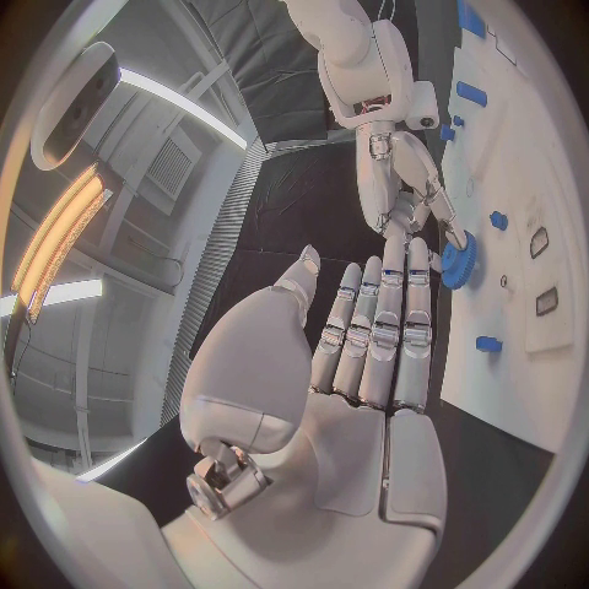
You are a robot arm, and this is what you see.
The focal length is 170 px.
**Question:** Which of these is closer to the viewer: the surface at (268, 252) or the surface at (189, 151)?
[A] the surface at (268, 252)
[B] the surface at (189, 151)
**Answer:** A

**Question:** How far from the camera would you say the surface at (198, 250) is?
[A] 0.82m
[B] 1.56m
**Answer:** B

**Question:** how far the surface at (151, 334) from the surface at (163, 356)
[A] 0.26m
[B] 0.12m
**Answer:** A

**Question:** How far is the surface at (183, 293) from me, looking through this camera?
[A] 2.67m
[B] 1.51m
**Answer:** B

